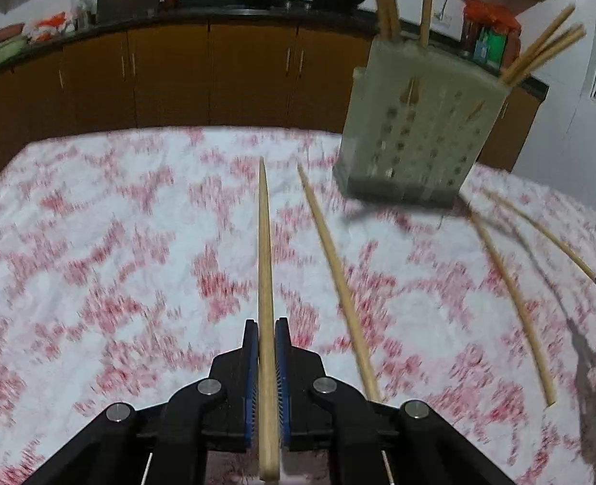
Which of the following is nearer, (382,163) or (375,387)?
(375,387)

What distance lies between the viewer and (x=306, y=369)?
0.272 feet

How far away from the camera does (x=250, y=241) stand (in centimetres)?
21.4

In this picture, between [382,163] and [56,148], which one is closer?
[382,163]

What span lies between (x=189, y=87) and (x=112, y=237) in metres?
1.271

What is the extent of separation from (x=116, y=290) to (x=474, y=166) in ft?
1.564

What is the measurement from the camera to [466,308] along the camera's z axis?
0.198 m

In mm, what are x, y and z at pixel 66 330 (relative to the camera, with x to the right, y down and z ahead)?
(-141, 54, 136)

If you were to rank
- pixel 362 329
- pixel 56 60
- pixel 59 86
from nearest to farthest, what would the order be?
pixel 362 329 → pixel 56 60 → pixel 59 86

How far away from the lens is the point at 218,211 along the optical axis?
232 mm

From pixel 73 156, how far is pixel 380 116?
336 millimetres

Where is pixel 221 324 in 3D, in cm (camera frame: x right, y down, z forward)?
(-4.4, 4.7, 16.4)

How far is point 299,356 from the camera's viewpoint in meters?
0.089

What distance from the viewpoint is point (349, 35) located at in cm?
108.4

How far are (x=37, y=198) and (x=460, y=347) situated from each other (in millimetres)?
396

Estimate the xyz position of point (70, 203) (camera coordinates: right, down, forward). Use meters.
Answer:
(-0.209, -0.039, 0.215)

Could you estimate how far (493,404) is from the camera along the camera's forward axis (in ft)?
0.472

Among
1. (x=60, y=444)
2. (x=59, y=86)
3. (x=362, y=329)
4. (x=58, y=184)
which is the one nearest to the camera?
(x=60, y=444)

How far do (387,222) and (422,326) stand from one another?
10.4 cm

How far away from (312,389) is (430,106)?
22.3 cm

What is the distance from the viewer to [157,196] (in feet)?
0.771

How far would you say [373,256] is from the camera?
222 millimetres

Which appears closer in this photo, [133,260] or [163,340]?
[163,340]
